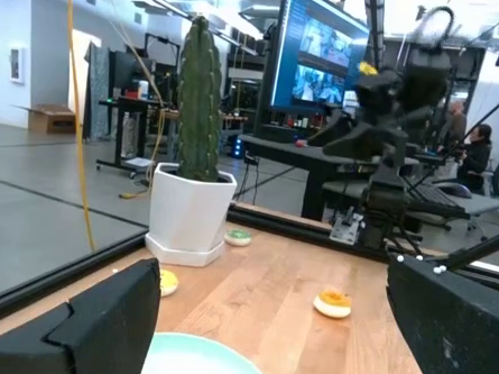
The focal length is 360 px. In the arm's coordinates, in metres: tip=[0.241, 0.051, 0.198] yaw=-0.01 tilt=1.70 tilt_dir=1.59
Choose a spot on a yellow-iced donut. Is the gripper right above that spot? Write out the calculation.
Yellow-iced donut: pixel (332, 302)
Where the gripper would land: below the picture
Error right in the picture ≈ 0.147 m
Error up in the picture ≈ 0.354 m
Picture right, in the arm's axes = (cos(yaw), sin(yaw)) = (cos(-0.01), sin(-0.01)) = (1.000, -0.010)
Picture up, in the arm's axes = (-sin(yaw), cos(yaw)) = (0.010, 1.000)
Move = error right * picture right + error up * picture up = 0.147 * (1.000, -0.010) + 0.354 * (0.010, 1.000) = (0.151, 0.353) m
Goal = tip + move = (0.241, 0.051) + (0.151, 0.353) = (0.392, 0.404) m
Length of the move = sqrt(0.151^2 + 0.353^2) = 0.384 m
Lined up (within 0.02 m)? 0.384 >= 0.02, so no
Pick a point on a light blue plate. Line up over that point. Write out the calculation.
Light blue plate: pixel (195, 370)
Where the gripper would land: below the picture
Error right in the picture ≈ -0.020 m
Error up in the picture ≈ 0.200 m
Picture right, in the arm's axes = (cos(yaw), sin(yaw)) = (cos(-0.01), sin(-0.01)) = (1.000, -0.010)
Picture up, in the arm's axes = (-sin(yaw), cos(yaw)) = (0.010, 1.000)
Move = error right * picture right + error up * picture up = -0.020 * (1.000, -0.010) + 0.200 * (0.010, 1.000) = (-0.018, 0.200) m
Goal = tip + move = (0.241, 0.051) + (-0.018, 0.200) = (0.223, 0.251) m
Length of the move = sqrt((-0.018)^2 + 0.200^2) = 0.201 m
Already lined up (within 0.02 m)? 0.201 >= 0.02, so no
